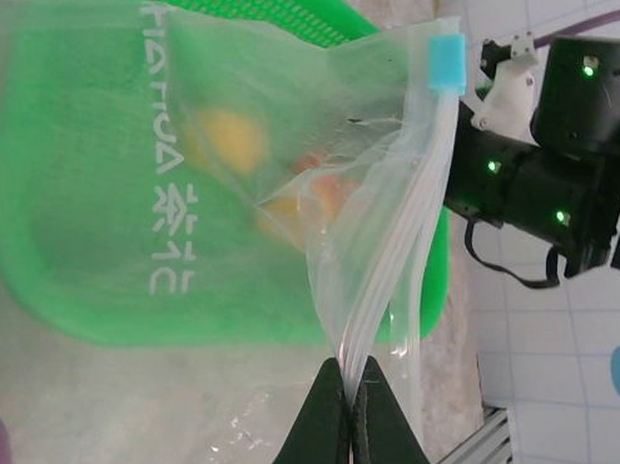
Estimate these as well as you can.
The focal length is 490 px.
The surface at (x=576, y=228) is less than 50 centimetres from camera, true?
yes
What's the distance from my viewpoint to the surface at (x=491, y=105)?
34.9 centimetres
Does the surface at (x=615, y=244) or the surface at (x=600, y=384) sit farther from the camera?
the surface at (x=600, y=384)
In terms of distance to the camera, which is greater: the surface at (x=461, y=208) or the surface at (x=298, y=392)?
the surface at (x=298, y=392)
